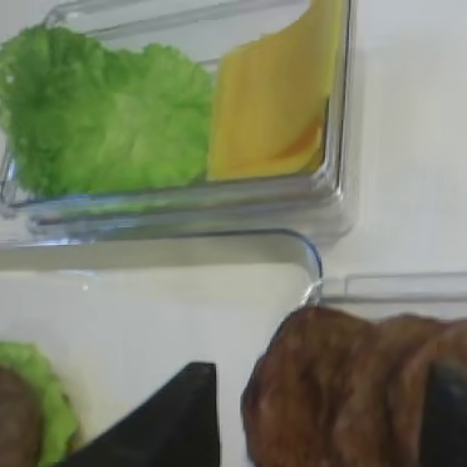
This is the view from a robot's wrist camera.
Operator: How far is the loose patties at (408, 414) in front of your fingers, counting only the direction they point? Reply in plain English.
Robot: The axial distance from the jaws to the loose patties at (408, 414) is 10.6 cm.
Operator: Relative to my fingertips, how far to the side is the loose patties at (408, 414)? Reply in plain English.
Robot: The sideways correction needed to align the end effector with the loose patties at (408, 414) is 3.6 cm to the right.
Operator: Wrist camera view: which way, up or down, to aim the gripper at the loose patties at (408, 414)? Reply in plain English.
Robot: In my own camera frame, to point at the loose patties at (408, 414) I have to go down.
